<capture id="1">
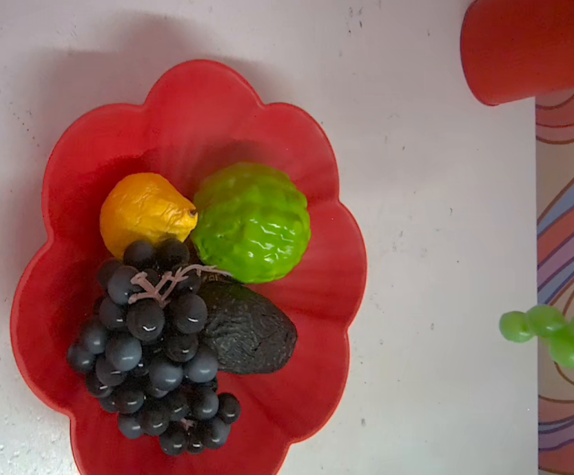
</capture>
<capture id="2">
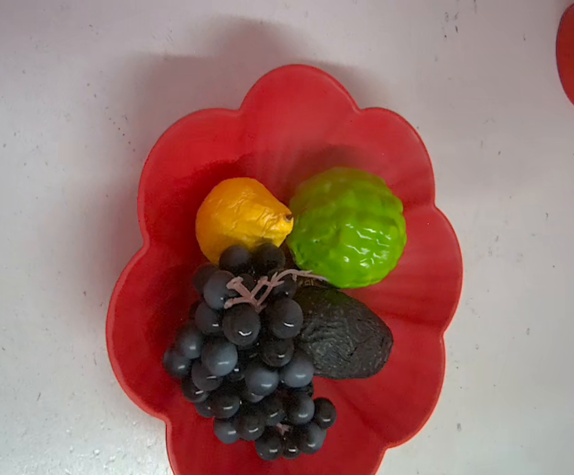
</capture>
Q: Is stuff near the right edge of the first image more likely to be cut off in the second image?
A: Yes.
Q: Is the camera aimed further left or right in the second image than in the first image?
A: Left.
